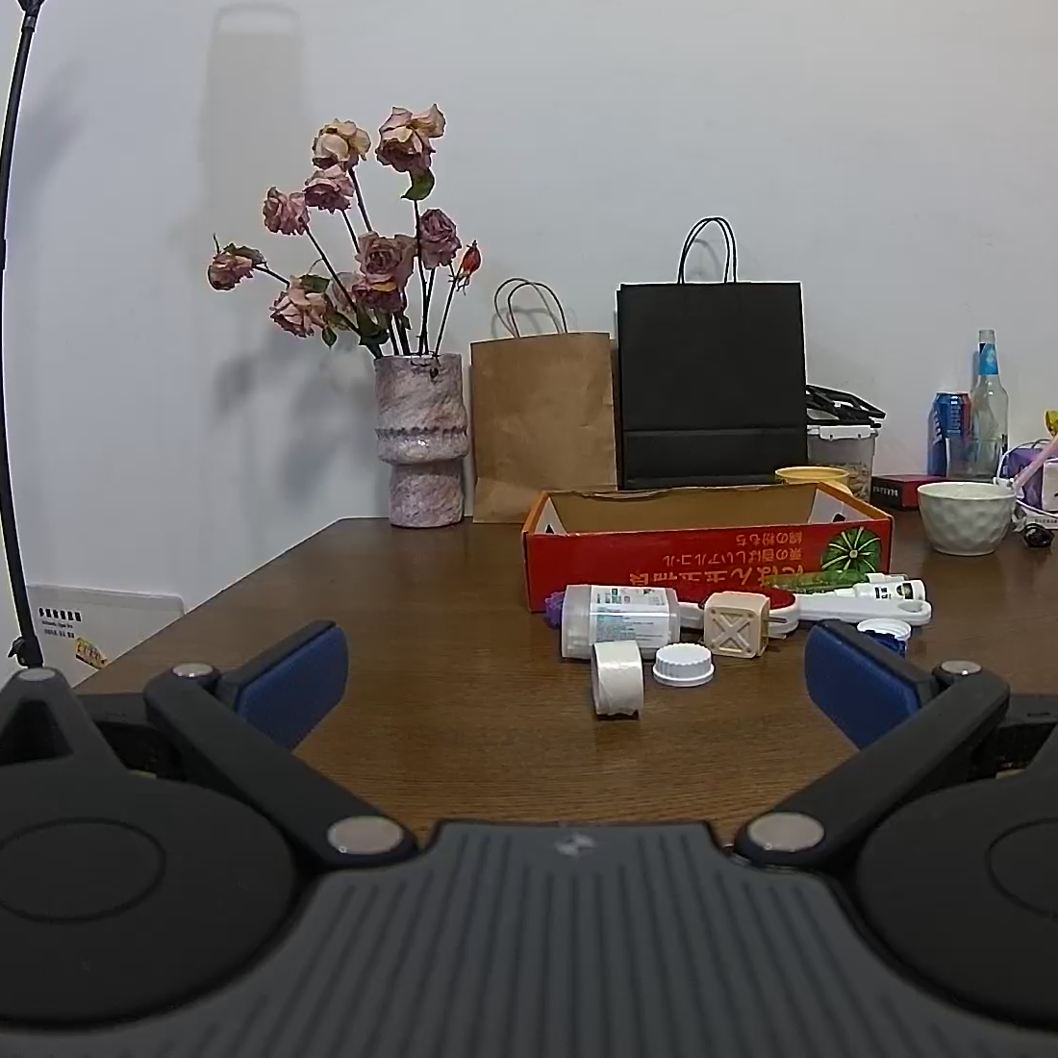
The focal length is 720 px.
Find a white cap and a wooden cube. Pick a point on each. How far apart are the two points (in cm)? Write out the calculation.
White cap: at (680, 665), depth ~ 45.8 cm
Wooden cube: at (734, 617), depth ~ 49.6 cm
Offset across the image ~ 4.9 cm
Depth offset = 49.6 - 45.8 = 3.8 cm
Straight-line distance = sqrt(offset across the image**2 + depth offset**2) = sqrt(4.9**2 + 3.8**2) = 6.2 cm
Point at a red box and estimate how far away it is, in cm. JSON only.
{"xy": [691, 543], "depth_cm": 60.4}
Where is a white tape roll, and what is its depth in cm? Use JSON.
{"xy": [617, 660], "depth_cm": 40.8}
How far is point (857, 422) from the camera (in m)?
0.966
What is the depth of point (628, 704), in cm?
40.7
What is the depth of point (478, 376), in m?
1.049
